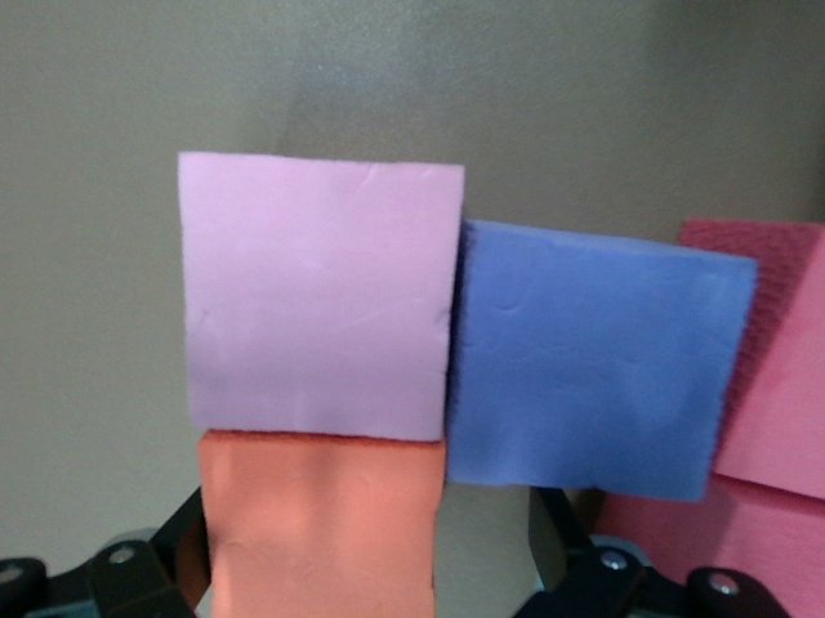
Question: how far left or right do the fingers have to go to be in line with the blue cube at pixel (594, 354)
No need to be exact.
Answer: right by 5 cm

Question: What's the range from the camera to the blue cube at pixel (594, 354)? No need to be exact.
Answer: 11 cm

